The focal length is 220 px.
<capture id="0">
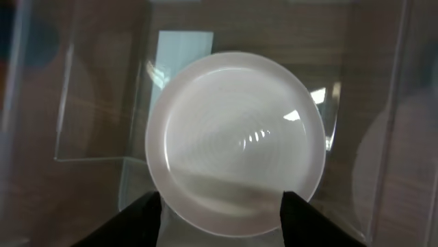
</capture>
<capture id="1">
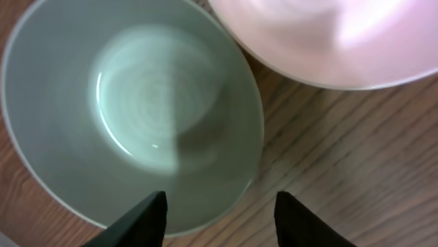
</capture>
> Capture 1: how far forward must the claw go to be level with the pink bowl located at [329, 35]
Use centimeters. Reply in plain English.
Roughly 5.8cm ahead of the tips.
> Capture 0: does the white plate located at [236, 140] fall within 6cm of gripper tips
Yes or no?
No.
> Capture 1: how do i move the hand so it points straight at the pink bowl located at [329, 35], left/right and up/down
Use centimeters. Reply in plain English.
Approximately 6.1cm to the right and 6.4cm up.
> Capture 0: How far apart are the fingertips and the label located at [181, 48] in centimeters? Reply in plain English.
Roughly 22.9cm.
